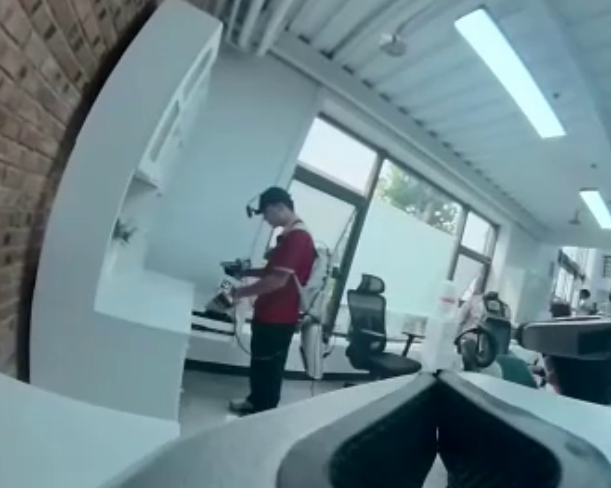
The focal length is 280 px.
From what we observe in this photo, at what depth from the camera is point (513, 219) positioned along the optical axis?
3569 millimetres

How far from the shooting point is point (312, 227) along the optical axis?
303.7 centimetres

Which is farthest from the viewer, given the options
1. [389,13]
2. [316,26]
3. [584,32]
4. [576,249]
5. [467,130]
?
[576,249]

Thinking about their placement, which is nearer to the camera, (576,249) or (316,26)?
(316,26)

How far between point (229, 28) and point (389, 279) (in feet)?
9.932

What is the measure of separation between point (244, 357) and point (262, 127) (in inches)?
78.71

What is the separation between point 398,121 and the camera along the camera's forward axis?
280.8 cm

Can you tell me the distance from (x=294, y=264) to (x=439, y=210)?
2784 mm

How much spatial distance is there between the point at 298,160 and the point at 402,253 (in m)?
1.758

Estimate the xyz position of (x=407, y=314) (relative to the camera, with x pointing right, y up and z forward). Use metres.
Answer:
(1.292, -0.957, 3.489)

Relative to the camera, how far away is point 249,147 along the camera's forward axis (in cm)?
245.6

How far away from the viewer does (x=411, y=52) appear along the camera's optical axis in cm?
193.4

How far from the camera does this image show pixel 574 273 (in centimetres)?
311.1

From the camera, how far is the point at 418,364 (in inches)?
91.22

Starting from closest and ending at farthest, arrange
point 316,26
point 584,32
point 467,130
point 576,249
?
1. point 584,32
2. point 316,26
3. point 467,130
4. point 576,249

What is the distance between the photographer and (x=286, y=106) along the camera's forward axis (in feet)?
8.328

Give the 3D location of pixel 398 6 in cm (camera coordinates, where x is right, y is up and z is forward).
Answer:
(48.8, 166.5, 153.7)

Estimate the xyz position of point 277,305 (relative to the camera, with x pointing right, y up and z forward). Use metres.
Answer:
(-0.171, -0.356, 1.719)

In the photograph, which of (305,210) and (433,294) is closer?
(305,210)

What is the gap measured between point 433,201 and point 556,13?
284.7 centimetres

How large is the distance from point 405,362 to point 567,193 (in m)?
3.138

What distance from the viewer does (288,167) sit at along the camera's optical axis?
259.1 cm
